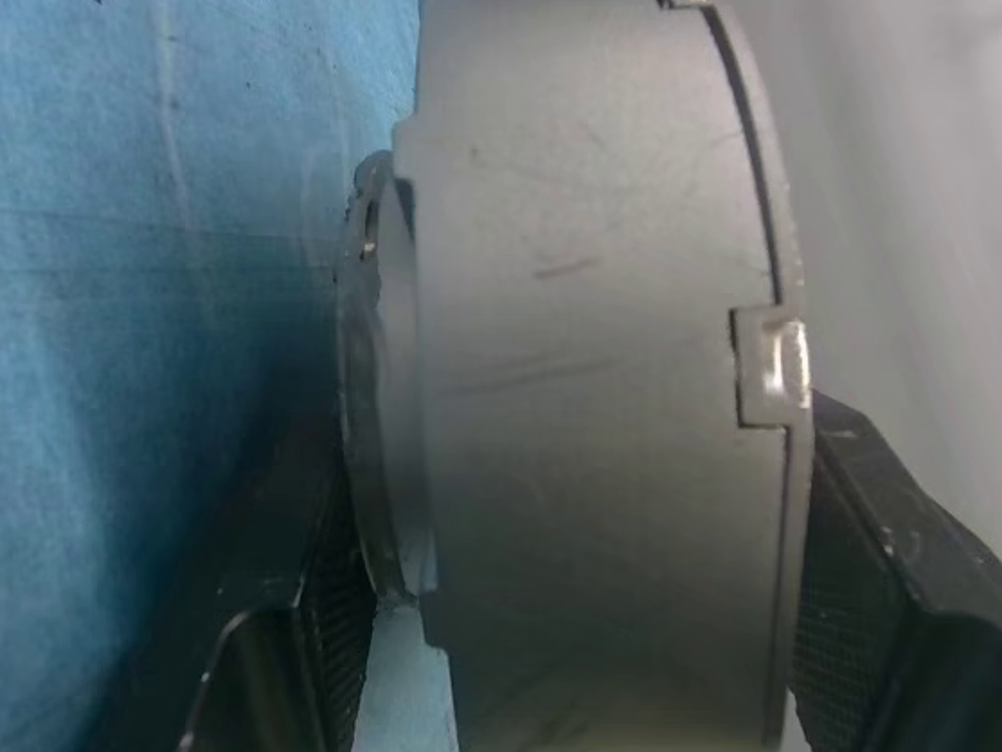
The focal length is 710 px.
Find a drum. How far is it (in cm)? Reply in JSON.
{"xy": [580, 340], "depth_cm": 5.7}
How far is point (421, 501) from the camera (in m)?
0.065
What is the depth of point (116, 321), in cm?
7.4
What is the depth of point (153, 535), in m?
0.071
